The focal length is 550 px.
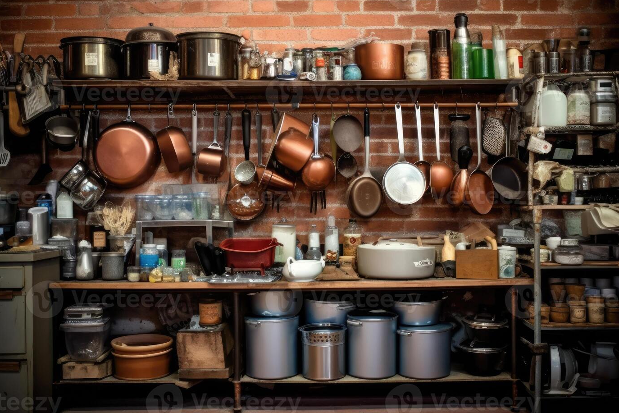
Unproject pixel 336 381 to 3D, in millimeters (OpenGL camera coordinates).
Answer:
(142, -923, -2906)

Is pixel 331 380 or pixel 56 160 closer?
pixel 331 380

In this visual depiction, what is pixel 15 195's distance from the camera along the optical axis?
342 cm

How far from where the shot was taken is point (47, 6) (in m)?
3.44

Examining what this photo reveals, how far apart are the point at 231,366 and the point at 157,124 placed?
1.54 metres

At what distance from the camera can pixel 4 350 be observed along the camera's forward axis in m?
2.77

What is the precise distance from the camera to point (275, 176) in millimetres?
3271

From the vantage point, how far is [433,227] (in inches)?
133

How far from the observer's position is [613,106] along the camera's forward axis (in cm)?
309

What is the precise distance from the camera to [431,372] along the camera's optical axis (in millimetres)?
2905

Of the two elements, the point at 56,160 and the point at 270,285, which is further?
the point at 56,160

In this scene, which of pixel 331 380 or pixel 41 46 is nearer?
pixel 331 380

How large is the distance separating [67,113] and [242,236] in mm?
1304

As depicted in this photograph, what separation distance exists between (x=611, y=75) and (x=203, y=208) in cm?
245

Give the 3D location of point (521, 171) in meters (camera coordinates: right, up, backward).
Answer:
(1.24, 0.21, -3.23)

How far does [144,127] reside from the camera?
3366 mm

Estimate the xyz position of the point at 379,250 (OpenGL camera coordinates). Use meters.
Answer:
(0.37, -0.23, -2.89)

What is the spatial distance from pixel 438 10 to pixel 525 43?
1.86ft

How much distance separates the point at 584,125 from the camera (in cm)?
311

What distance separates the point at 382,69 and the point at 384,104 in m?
0.30

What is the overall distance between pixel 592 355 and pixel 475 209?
3.28 feet
